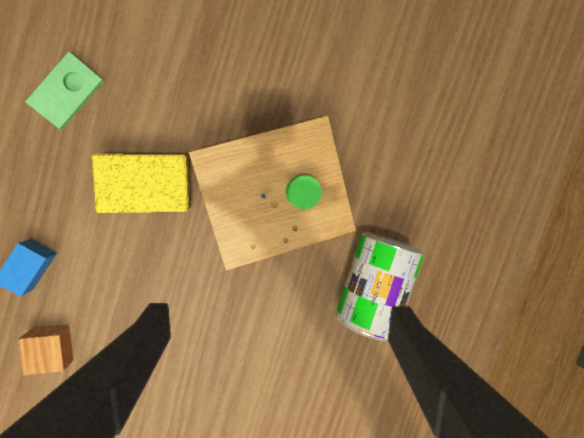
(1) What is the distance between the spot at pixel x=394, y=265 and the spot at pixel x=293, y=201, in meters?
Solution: 0.13
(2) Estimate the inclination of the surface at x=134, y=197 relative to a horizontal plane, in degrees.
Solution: 0
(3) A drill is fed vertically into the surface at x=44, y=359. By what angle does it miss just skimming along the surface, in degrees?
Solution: 90
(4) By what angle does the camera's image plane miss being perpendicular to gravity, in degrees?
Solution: 12
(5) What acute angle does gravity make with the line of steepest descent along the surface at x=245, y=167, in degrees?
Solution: 90
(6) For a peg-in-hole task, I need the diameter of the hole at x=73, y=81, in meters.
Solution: 0.02
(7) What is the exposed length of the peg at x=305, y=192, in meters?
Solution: 0.02
